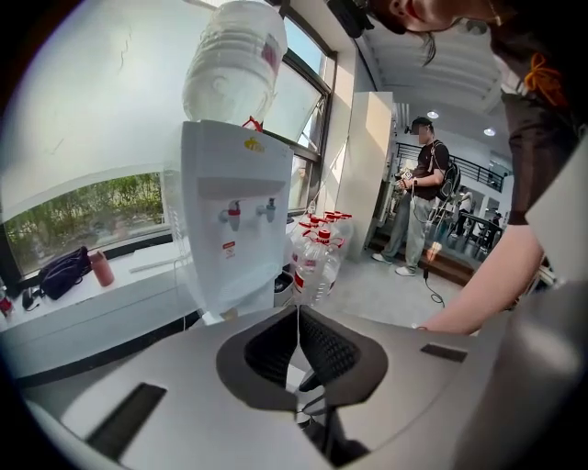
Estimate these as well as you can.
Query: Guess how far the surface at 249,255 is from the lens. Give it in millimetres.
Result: Roughly 405 millimetres.
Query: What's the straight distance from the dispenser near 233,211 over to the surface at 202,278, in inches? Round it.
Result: Estimated: 7 inches.
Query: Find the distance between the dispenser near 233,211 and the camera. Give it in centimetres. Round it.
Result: 27 centimetres.
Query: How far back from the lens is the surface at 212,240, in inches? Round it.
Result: The camera is 11 inches from the surface at 212,240.
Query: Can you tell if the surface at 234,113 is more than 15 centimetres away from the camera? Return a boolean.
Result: true
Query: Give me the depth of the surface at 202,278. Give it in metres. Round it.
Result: Depth: 0.27 metres.
